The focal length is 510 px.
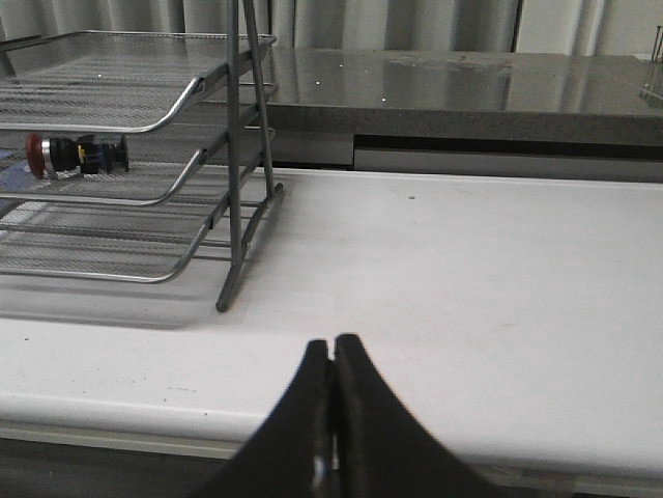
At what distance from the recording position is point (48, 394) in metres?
0.354

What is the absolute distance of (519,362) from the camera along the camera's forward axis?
38.6 centimetres

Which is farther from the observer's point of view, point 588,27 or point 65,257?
point 588,27

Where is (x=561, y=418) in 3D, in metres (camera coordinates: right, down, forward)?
(0.154, 0.119, 0.339)

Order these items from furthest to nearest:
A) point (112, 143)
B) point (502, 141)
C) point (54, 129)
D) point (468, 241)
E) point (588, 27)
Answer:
point (588, 27) > point (502, 141) > point (468, 241) > point (112, 143) > point (54, 129)

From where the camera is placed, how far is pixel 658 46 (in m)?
1.121

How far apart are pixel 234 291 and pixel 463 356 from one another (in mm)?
207

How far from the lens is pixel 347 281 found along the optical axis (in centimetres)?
48.4

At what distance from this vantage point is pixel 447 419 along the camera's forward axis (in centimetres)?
33.7

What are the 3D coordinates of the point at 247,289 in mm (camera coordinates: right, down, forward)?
(-75, 49, 468)

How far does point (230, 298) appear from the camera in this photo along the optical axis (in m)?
0.456

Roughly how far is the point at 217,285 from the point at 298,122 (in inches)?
12.93

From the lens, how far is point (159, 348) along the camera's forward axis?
0.395 metres

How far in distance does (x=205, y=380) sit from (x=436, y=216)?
0.352 metres

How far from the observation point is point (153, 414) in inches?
13.46

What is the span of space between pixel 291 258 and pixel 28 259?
0.257m

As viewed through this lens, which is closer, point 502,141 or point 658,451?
point 658,451

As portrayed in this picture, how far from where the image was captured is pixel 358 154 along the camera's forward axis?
0.736m

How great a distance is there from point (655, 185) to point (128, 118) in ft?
2.224

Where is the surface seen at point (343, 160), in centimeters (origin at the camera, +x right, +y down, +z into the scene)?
(2.2, -11.2, 74.2)

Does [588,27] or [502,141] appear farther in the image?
[588,27]

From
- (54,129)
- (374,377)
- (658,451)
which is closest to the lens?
(374,377)

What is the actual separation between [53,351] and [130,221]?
0.676ft
